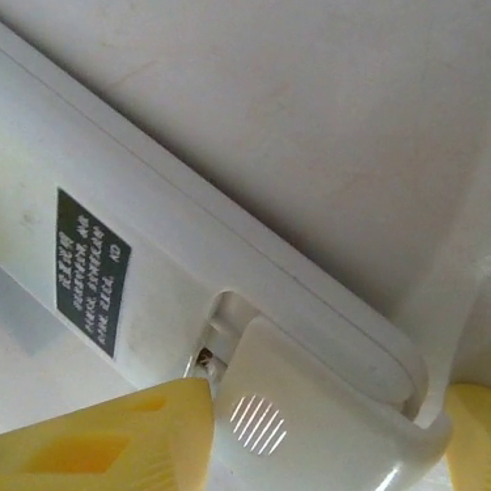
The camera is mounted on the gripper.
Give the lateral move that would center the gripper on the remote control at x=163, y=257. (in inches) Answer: About 1.0 in left, I think.
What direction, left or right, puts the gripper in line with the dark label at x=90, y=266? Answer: I'd say left.
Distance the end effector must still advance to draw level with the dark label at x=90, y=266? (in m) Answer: 0.008 m ahead.
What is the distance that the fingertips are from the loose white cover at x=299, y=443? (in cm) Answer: Something like 1.2 cm.
